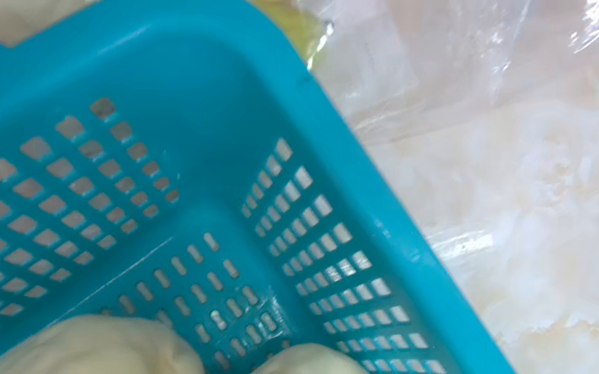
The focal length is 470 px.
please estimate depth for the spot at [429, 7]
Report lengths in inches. ~10.5 inches
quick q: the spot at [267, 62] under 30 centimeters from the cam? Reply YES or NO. YES
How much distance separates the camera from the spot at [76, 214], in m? ~0.185 meters
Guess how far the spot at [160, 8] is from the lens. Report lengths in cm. ~13.9 centimeters
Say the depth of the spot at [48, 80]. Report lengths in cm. ~13.3 centimeters
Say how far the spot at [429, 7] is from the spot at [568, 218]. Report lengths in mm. ~140 millimeters
